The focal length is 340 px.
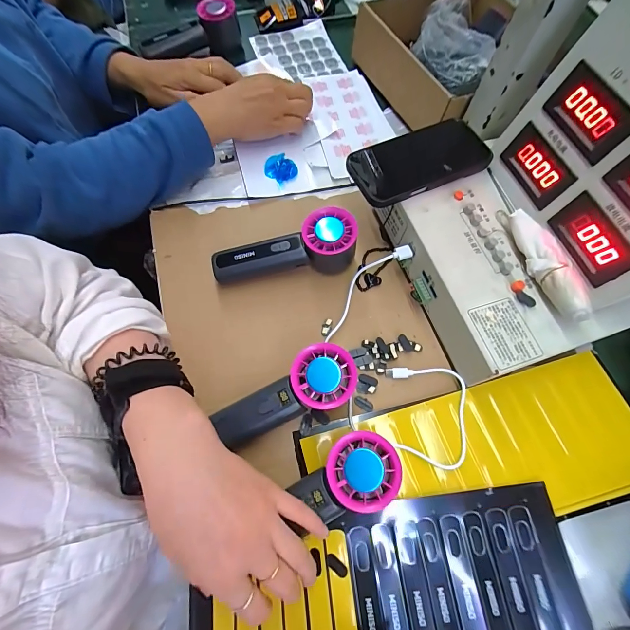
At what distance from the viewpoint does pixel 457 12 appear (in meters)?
0.49

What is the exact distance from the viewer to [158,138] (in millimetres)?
371

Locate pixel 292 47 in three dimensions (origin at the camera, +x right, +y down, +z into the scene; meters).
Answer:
(-0.036, -0.441, 0.562)

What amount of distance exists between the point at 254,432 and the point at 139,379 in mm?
109

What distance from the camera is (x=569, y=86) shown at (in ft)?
0.98

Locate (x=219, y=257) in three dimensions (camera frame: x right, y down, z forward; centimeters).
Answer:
(-10.2, -6.1, 36.5)

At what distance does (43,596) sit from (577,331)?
0.45 meters

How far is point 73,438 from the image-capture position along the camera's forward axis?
0.734 ft

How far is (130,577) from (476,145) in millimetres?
547

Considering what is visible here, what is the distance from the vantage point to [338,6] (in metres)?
0.59

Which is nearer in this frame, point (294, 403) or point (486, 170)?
point (294, 403)

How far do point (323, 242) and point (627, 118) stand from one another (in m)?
0.27

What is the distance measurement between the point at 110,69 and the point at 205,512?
1.909 feet

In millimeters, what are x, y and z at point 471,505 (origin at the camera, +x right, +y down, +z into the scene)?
(134, 164, 293)

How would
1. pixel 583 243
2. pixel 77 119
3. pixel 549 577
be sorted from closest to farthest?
pixel 549 577 → pixel 583 243 → pixel 77 119

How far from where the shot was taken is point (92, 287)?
0.30 metres

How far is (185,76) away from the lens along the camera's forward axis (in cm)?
46.3

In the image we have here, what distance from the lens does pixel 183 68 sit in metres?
0.46

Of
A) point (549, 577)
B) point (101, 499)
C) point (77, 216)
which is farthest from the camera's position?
point (77, 216)

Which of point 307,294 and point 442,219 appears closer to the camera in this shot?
point 442,219

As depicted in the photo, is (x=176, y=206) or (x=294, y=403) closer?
(x=294, y=403)

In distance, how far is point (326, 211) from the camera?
359 millimetres

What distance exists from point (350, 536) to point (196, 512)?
5.53 inches
